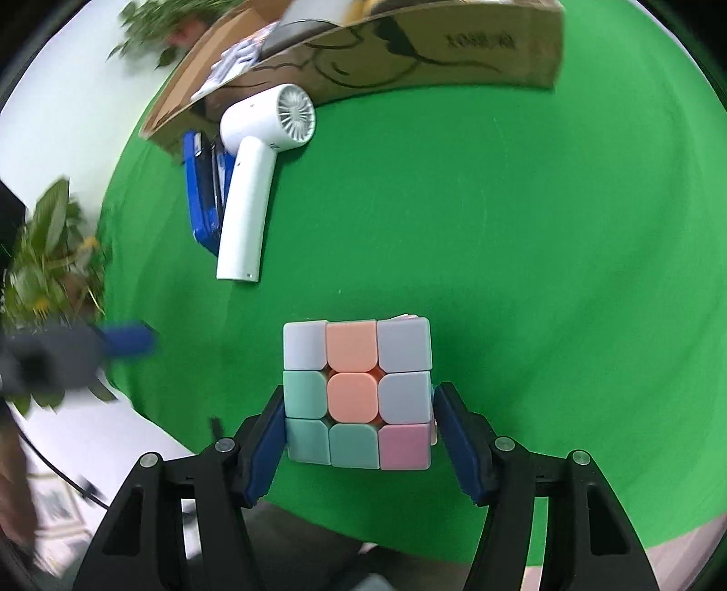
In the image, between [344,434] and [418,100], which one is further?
[418,100]

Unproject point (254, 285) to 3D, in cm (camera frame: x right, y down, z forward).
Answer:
(-8.2, -2.7, 19.3)

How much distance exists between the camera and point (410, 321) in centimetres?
9.4

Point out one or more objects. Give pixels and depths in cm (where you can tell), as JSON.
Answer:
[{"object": "green cloth", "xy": [500, 250]}, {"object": "pastel cube", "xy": [357, 393], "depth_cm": 9.4}]

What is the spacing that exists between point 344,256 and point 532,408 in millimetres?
143

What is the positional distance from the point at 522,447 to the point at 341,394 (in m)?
0.063

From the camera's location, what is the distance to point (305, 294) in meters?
0.178

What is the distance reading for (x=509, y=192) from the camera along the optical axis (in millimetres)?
139

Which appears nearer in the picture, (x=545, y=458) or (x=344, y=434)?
(x=545, y=458)

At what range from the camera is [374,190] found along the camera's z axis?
167 mm

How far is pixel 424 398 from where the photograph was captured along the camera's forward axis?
0.090m

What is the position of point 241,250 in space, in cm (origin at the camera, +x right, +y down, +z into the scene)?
(-8.3, -4.8, 17.0)

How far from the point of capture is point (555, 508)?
0.053 metres

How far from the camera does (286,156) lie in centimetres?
19.5

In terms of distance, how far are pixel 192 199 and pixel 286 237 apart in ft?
0.295

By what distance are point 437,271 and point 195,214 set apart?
181 mm

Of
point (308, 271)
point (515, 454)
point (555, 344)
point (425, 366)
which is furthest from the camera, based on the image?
point (308, 271)

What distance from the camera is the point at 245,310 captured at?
196 millimetres
